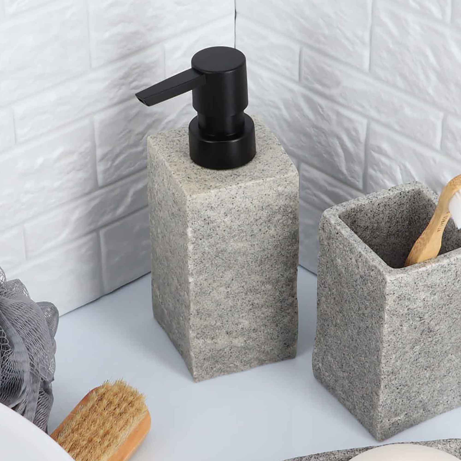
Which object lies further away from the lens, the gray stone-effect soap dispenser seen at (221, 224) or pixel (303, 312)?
pixel (303, 312)

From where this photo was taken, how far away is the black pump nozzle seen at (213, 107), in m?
around 0.690 metres

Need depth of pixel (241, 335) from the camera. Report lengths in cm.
around 75.4 centimetres

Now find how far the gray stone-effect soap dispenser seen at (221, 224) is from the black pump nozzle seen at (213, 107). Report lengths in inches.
around 2.5 inches

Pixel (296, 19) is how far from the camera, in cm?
around 77.2 centimetres

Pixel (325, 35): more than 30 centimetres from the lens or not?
yes

